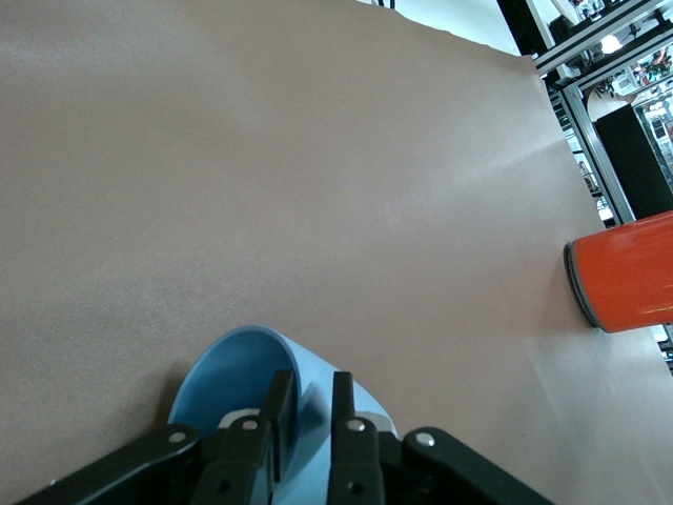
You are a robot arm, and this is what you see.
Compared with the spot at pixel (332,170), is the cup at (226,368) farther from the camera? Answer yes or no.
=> no
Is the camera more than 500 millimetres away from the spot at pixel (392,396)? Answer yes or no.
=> no
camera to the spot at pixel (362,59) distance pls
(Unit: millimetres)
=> 440 millimetres
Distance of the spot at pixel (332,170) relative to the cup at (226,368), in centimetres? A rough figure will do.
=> 20 centimetres
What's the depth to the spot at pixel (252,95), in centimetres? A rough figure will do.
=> 30 centimetres
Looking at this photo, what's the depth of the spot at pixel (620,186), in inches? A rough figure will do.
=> 59 inches
